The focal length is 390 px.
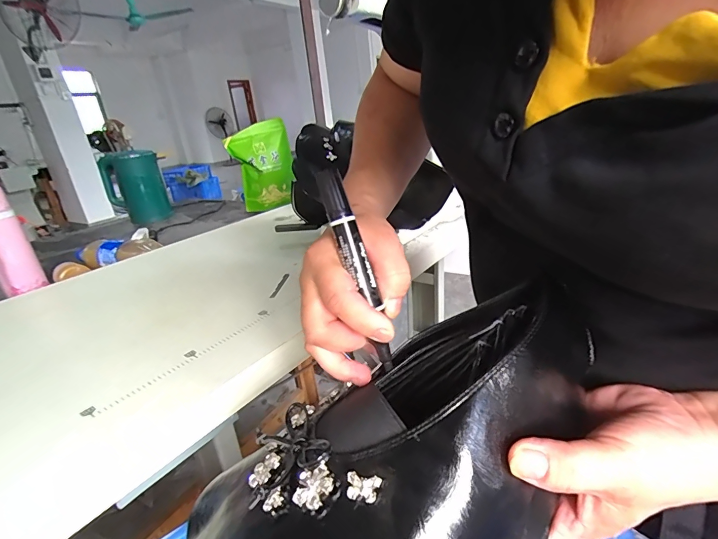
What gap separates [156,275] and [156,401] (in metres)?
0.331

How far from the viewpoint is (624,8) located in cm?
15.2

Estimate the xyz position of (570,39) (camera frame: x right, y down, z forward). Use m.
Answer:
(0.085, -0.093, 0.155)

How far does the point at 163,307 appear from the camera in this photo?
0.540 meters

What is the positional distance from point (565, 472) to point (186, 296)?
518 mm

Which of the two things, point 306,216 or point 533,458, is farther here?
point 306,216

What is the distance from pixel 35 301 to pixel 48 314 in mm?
73

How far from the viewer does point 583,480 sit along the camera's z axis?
173 mm

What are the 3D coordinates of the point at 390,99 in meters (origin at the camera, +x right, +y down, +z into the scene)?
(0.029, -0.160, 0.362)

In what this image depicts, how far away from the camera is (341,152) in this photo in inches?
22.84

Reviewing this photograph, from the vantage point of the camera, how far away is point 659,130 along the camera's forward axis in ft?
0.429

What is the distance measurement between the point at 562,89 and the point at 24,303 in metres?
0.761

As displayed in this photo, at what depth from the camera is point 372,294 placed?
0.246 metres

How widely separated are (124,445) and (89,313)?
30.6 cm

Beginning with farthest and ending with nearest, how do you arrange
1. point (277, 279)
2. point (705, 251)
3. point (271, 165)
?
1. point (271, 165)
2. point (277, 279)
3. point (705, 251)

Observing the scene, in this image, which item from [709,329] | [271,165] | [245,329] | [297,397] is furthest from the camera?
[271,165]

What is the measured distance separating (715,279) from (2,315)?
0.777 metres

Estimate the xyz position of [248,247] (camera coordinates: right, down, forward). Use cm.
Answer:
(-21.0, -4.1, 73.4)

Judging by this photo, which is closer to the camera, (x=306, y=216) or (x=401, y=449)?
(x=401, y=449)

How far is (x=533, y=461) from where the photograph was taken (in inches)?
6.92

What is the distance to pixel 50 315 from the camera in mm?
559

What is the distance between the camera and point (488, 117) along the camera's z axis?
0.183 m

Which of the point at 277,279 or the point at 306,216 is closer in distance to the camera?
the point at 277,279
